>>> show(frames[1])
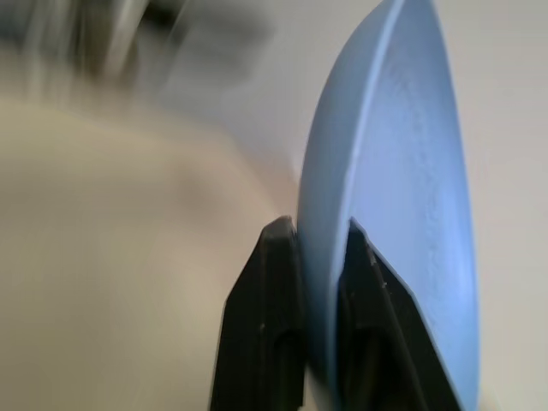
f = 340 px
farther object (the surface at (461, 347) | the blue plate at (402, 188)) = surface at (461, 347)
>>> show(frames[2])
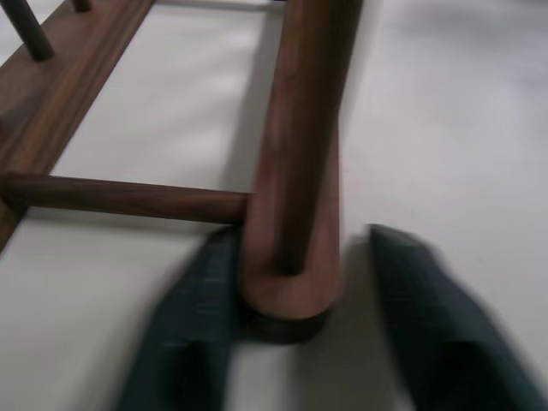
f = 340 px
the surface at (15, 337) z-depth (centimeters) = 8.7
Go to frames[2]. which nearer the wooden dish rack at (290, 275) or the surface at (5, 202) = wooden dish rack at (290, 275)
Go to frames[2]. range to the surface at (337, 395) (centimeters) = 7.9
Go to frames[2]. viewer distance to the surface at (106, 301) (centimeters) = 9.1
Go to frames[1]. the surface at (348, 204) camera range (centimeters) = 6.7
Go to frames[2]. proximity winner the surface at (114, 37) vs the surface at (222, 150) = surface at (222, 150)
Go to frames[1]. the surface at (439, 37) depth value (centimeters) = 15.8
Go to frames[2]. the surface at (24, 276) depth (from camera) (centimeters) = 9.6
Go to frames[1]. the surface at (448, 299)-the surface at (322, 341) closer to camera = surface at (322, 341)
